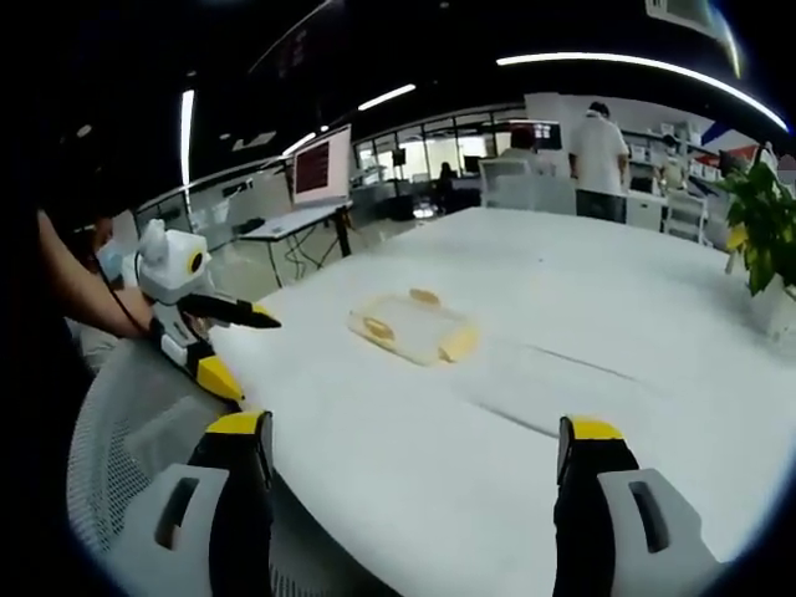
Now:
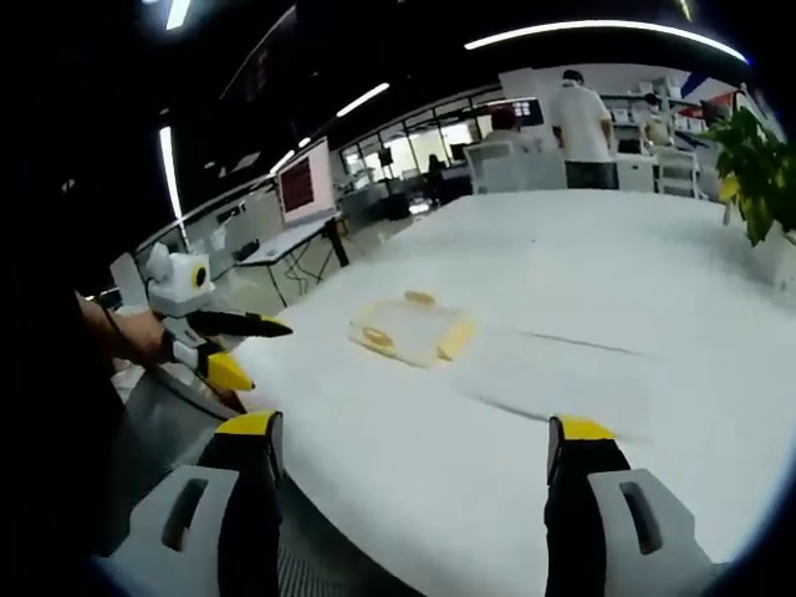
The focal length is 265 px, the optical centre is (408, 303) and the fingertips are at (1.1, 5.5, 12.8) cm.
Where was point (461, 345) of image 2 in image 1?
[465, 350]
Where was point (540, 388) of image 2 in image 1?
[543, 401]
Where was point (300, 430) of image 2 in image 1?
[288, 420]
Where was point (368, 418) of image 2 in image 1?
[363, 412]
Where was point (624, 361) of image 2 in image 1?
[625, 386]
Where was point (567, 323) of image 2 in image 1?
[571, 343]
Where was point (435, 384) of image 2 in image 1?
[436, 385]
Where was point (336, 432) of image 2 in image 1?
[327, 424]
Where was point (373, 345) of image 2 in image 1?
[374, 337]
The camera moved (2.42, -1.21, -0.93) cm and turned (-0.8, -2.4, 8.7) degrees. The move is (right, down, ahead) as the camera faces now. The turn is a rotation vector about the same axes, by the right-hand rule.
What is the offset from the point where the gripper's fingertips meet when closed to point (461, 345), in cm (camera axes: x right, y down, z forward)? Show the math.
Match in image 1: (465, 350)
Lens distortion: small
Corrected for the turn = (465, 350) rotated by (0.8, 2.4, -8.7) degrees = (483, 337)
Parallax in x = 483 − 461 = 22 px
Pixels from centre = 483 − 408 = 75 px
Depth = (focal length × move right − pixels from centre × move ahead) ÷ parallax = (265 × 2.42 − 75 × (-0.93)) ÷ 22 = (641.3 − (-69.75)) ÷ 22 = 711.05 ÷ 22 = 32.3 cm
Right of the camera ≈ 6.7 cm
Down from the camera ≈ 5.3 cm
Offset = (right, down, depth) − fingertips = (6.7, 5.3, 32.3) − (1.1, 5.5, 12.8) = (5.6, -0.2, 19.5) cm
Between the fingers? no
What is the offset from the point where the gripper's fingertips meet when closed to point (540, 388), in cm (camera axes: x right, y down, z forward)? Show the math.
Match in image 1: (543, 401)
Lens distortion: too large to triangulate
Depth ≈ 22.8 cm
Right of the camera ≈ 13.0 cm
Down from the camera ≈ 8.4 cm
Offset = (right, down, depth) − fingertips = (13.0, 8.4, 22.8) − (1.1, 5.5, 12.8) = (11.9, 2.9, 10.0) cm
Between the fingers? no
